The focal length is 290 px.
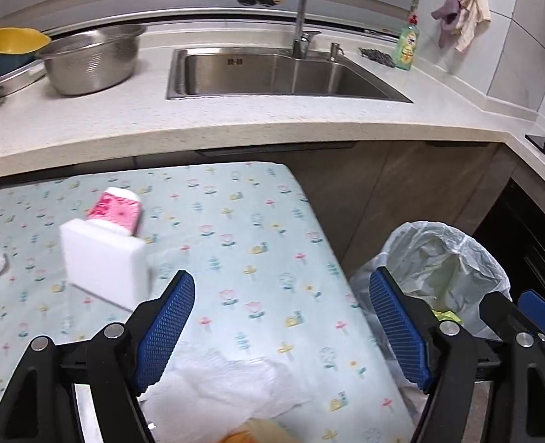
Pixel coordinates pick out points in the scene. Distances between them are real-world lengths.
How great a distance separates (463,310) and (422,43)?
1.049 meters

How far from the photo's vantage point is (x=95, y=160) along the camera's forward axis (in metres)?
0.384

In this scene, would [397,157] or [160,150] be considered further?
[397,157]

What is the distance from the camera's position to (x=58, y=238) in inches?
12.27

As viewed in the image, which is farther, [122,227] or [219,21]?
[219,21]

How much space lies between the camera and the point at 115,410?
0.050m

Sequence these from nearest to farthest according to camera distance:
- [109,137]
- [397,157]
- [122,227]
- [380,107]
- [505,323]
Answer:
[505,323], [122,227], [109,137], [380,107], [397,157]

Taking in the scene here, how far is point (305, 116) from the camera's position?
462 millimetres

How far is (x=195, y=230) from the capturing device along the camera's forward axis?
352 mm

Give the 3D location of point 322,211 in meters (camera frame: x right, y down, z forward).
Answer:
(0.116, -0.021, 0.653)

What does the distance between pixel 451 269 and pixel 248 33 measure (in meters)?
0.882

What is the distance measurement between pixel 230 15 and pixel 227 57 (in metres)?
0.185

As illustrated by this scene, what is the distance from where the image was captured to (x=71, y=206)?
1.159 ft

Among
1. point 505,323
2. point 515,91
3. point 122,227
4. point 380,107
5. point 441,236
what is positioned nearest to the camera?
point 505,323

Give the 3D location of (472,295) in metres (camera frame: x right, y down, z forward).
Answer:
(0.343, 0.137, 0.397)

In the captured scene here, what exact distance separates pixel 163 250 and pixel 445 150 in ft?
2.253

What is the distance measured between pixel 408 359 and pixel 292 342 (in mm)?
203

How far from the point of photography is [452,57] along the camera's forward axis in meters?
0.777

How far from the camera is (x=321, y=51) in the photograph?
2.833ft

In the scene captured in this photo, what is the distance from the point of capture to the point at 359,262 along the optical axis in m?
0.901

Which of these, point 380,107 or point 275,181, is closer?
point 275,181

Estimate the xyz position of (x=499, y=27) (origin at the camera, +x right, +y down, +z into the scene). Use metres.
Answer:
(0.739, -0.605, 0.537)

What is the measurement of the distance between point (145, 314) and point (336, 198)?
58.3 cm
